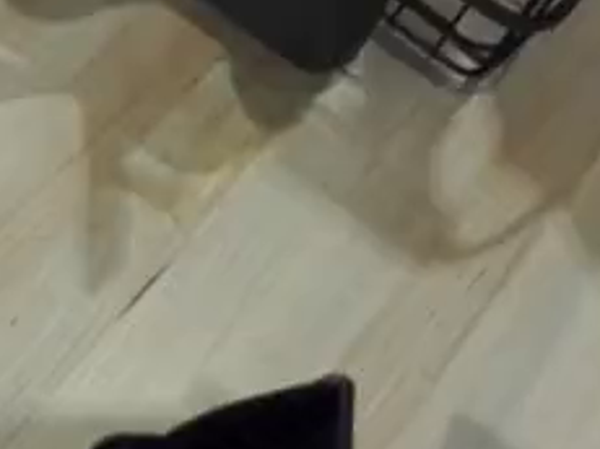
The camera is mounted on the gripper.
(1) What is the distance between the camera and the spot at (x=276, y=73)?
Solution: Approximately 0.490 metres.
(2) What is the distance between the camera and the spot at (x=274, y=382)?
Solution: Approximately 0.437 metres.
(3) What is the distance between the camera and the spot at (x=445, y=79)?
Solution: Approximately 0.505 metres.
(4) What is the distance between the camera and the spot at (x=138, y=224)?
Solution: Approximately 0.451 metres.
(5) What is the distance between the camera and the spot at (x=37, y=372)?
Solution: Approximately 0.421 metres.
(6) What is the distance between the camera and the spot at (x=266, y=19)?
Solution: Approximately 0.440 metres.
